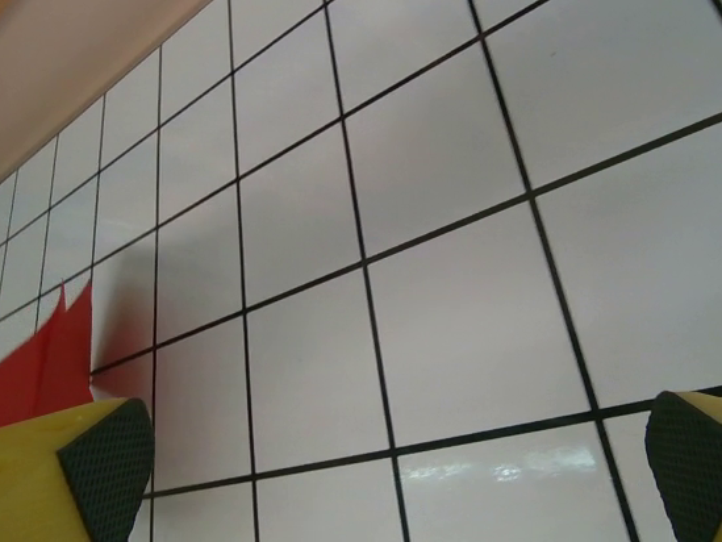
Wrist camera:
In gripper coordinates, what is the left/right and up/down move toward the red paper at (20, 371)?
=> left: 8.7 inches, down: 5.4 inches
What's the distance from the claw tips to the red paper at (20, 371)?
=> 12.2 inches
